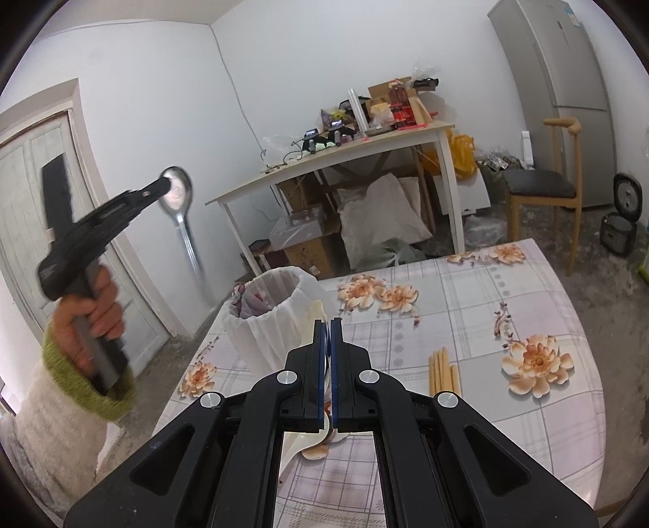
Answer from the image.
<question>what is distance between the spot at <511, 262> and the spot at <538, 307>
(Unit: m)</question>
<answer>0.13 m</answer>
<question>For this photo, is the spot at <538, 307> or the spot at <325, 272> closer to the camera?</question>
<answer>The spot at <538, 307></answer>
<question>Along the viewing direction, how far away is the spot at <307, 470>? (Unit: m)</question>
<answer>0.22 m</answer>
